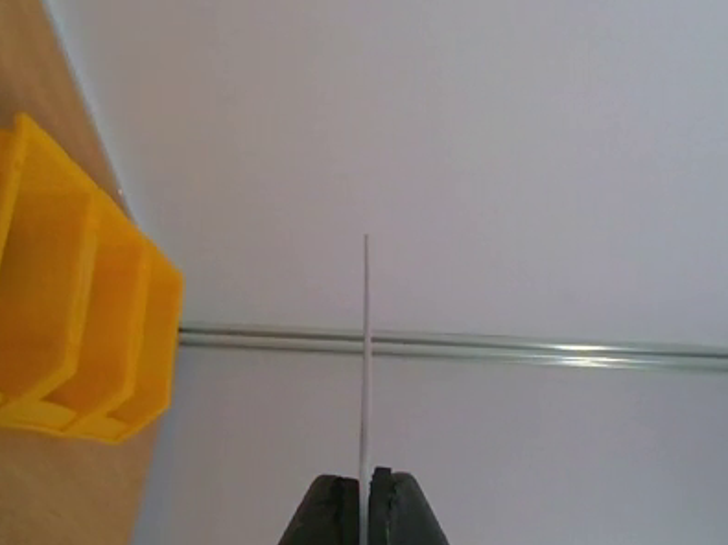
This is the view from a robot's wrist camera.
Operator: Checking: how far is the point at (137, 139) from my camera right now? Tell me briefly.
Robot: Looking through the camera, the point at (137, 139) is about 74.9 cm away.
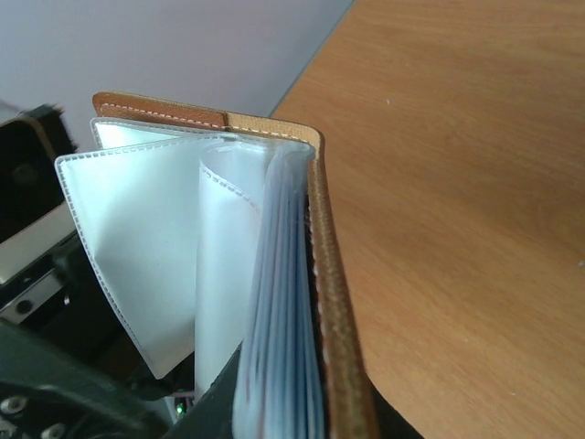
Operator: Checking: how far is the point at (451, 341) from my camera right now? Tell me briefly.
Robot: Looking through the camera, the point at (451, 341) is about 33.1 cm away.
